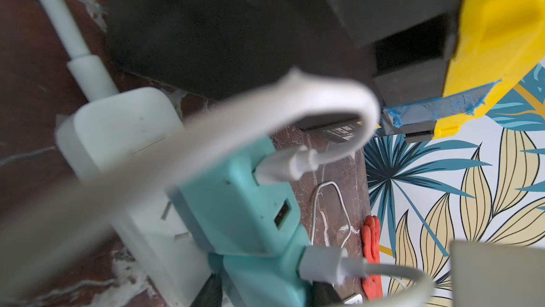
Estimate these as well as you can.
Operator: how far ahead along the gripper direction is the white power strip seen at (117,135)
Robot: Approximately 15 millimeters.
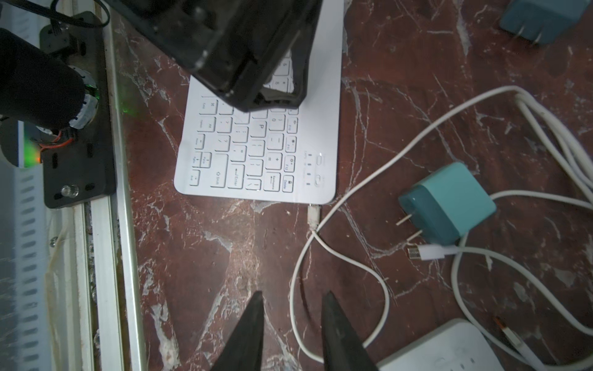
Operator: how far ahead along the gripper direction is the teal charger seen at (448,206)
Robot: Approximately 60 millimeters.
